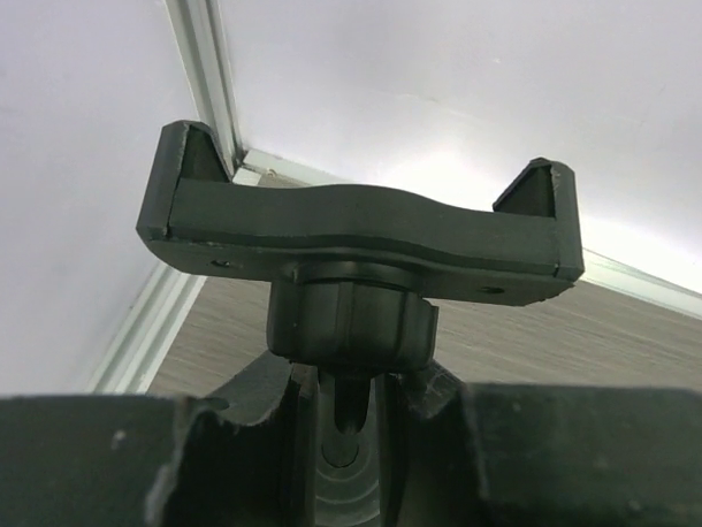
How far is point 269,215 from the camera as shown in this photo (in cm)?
7.6

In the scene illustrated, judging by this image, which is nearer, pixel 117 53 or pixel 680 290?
pixel 117 53

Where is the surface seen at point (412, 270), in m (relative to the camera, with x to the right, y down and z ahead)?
(0.011, 0.001, 0.079)

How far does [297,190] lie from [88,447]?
53 mm

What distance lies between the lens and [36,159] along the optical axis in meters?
0.28

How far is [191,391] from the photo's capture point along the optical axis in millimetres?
391

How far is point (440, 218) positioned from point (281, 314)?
34mm

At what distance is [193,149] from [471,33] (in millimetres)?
317

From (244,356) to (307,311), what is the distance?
35.1 cm

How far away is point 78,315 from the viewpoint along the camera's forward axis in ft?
1.24

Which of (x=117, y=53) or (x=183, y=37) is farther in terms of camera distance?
(x=183, y=37)

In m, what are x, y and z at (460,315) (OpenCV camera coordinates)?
(0.109, 0.052, 0.446)

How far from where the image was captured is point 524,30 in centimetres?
32.2

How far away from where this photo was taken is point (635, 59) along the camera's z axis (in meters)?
0.31

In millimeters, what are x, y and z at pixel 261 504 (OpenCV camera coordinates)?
(-13, 35, 65)

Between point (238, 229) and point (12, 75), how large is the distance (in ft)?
0.85

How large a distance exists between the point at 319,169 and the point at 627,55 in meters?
0.32

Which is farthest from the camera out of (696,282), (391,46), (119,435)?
(696,282)

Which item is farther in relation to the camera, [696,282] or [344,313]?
[696,282]

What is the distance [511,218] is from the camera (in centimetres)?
8.0

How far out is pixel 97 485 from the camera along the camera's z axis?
3.1cm

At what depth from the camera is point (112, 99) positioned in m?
0.33

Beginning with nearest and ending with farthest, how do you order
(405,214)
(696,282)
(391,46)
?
(405,214)
(391,46)
(696,282)
